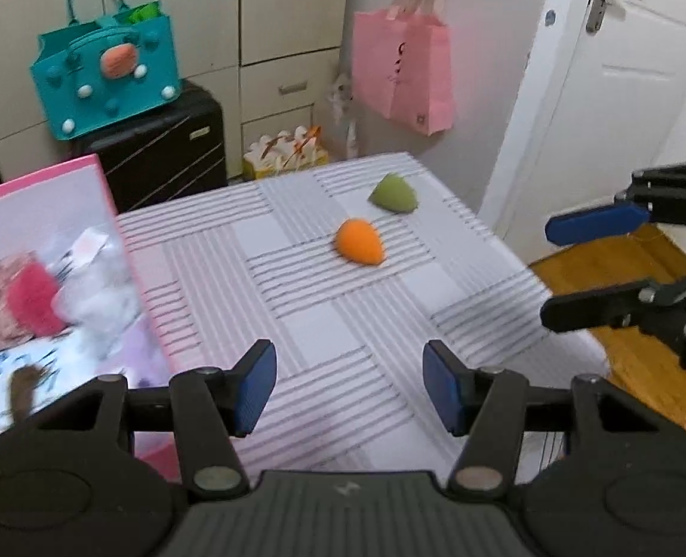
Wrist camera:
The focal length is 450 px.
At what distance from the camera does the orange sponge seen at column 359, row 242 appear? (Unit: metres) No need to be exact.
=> Depth: 0.42 metres.
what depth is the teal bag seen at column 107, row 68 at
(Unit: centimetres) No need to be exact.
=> Roughly 67 centimetres.
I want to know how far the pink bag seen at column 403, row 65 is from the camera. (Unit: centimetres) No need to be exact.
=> About 95 centimetres.
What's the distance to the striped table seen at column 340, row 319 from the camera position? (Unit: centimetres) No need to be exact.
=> I'd estimate 39 centimetres.
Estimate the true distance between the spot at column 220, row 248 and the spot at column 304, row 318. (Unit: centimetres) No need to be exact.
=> Approximately 12 centimetres.
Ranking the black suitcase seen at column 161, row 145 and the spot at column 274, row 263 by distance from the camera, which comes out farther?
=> Farther: the black suitcase seen at column 161, row 145
